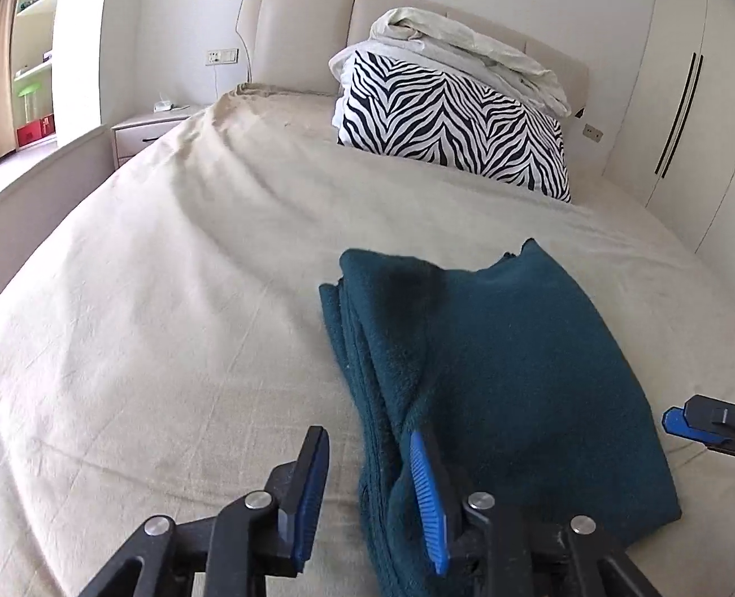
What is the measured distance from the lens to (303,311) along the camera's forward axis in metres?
0.257

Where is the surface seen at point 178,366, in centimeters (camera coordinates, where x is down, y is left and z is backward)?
(4.0, 12.1, -19.5)

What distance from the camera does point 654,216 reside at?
3.441ft

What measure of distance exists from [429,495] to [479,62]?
1.061m

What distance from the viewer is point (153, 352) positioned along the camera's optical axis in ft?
0.652

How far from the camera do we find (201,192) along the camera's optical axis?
395 mm

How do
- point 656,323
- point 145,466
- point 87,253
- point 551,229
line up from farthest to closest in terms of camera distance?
1. point 551,229
2. point 656,323
3. point 87,253
4. point 145,466

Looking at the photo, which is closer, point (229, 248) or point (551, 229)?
point (229, 248)

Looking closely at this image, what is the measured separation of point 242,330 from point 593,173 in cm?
175.4

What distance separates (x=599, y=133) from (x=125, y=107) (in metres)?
2.884

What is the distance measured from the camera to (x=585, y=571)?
4.2cm

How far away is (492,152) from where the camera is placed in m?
0.721

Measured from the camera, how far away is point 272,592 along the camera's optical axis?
109 mm

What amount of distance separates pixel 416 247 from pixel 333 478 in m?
0.267

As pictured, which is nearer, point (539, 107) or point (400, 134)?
point (400, 134)

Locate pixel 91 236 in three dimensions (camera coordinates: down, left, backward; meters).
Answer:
(-0.082, 0.308, -0.296)

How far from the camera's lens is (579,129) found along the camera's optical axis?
180.9 centimetres
